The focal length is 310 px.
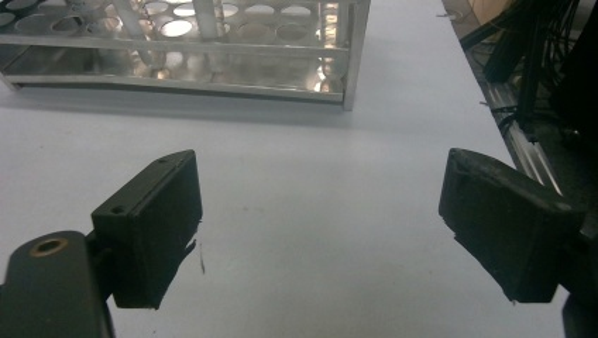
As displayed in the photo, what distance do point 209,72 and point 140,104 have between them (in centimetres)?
5.5

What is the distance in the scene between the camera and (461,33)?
1.58 meters

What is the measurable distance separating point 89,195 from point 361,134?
0.15 metres

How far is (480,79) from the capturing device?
1.34 meters

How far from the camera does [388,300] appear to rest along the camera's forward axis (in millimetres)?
127

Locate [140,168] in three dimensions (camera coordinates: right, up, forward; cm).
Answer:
(-8.9, 0.0, 17.2)

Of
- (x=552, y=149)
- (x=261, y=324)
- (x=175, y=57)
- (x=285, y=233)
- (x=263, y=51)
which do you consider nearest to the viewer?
(x=261, y=324)

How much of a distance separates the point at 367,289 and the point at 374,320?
12 mm

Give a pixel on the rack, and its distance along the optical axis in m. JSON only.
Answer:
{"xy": [213, 58], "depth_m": 0.188}

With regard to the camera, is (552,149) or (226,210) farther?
(552,149)

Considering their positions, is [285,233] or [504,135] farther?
[504,135]

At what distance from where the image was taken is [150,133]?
0.621 feet

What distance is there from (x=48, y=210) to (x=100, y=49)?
103 millimetres

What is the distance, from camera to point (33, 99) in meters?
0.21

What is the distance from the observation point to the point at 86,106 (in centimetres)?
20.6

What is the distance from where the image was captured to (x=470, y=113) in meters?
0.20

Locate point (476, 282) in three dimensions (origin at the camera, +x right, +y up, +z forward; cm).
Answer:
(7.6, -4.9, 13.1)

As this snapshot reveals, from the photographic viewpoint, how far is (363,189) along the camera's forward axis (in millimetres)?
161
